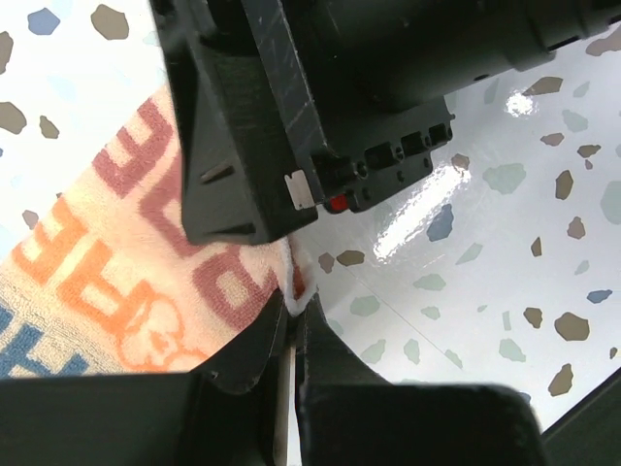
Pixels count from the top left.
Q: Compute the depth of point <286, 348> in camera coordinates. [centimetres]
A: 9.4 centimetres
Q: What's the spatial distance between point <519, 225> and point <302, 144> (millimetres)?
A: 145 millimetres
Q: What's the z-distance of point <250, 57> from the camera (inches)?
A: 3.9 inches
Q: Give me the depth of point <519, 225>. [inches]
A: 7.3 inches
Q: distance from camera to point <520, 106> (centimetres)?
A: 17.6 centimetres
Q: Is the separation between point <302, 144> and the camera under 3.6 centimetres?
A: No
